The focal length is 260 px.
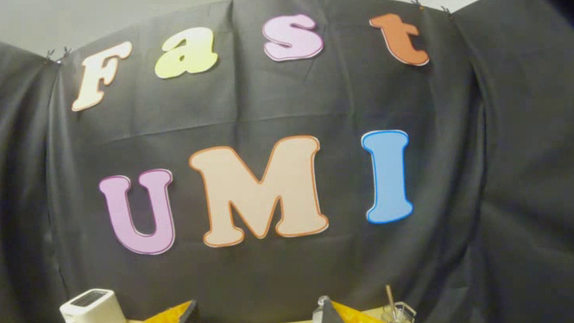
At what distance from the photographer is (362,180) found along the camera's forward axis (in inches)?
28.54

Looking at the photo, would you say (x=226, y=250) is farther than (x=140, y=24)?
No

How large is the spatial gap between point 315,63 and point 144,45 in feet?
2.090

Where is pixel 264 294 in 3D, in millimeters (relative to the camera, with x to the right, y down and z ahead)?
(-65, 471, 689)

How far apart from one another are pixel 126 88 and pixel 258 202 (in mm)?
659

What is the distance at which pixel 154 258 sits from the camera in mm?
680

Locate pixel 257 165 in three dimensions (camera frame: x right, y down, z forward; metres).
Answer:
(-0.083, 0.012, 0.718)

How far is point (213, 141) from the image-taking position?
0.722 m

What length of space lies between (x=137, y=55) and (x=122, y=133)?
35.2 cm

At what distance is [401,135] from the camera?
736 millimetres

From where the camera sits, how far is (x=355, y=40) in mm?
756

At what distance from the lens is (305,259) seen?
0.704 metres

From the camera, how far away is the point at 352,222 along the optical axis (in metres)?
0.717

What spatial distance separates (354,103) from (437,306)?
92.9 centimetres

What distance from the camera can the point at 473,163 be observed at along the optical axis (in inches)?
29.02

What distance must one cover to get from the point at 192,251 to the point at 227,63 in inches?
26.94

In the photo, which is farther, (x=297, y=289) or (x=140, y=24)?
(x=140, y=24)

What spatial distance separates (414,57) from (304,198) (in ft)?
2.254

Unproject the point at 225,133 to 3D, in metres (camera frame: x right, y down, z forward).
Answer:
(-0.178, -0.095, 0.725)

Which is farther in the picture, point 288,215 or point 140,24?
point 140,24

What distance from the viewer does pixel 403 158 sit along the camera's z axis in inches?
28.86
